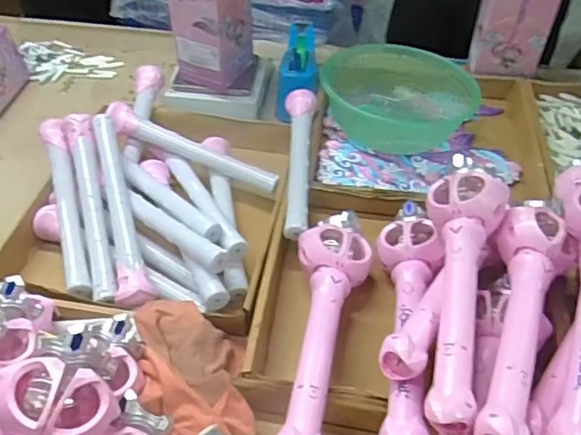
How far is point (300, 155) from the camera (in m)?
0.88
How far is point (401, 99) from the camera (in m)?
0.98
